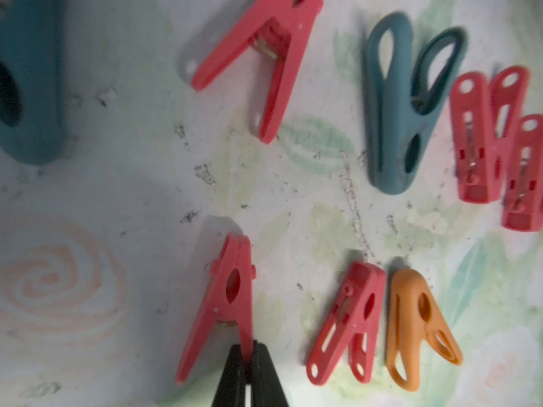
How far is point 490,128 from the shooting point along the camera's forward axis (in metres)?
0.108

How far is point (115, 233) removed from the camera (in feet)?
0.232

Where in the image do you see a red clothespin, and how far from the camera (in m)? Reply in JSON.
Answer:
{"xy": [229, 298], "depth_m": 0.080}

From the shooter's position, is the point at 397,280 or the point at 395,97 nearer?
the point at 395,97

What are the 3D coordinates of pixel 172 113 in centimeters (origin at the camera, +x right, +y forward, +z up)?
(-3.2, 7.2, 2.7)

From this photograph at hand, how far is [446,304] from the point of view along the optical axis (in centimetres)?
13.6

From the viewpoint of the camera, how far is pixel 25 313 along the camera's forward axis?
0.211ft

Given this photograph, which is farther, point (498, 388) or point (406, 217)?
point (498, 388)

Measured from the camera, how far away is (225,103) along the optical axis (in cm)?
7.7

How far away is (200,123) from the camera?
0.246 ft

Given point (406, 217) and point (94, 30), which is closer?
point (94, 30)

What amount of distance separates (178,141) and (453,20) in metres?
0.120

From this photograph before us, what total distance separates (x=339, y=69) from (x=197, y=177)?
0.212 ft

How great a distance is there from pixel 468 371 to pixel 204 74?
0.723 ft

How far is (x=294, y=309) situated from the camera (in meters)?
0.099

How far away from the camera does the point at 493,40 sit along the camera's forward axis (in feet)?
0.379

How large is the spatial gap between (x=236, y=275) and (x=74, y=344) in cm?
6.1

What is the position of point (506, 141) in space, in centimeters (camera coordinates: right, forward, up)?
(10.2, 11.3, 2.5)
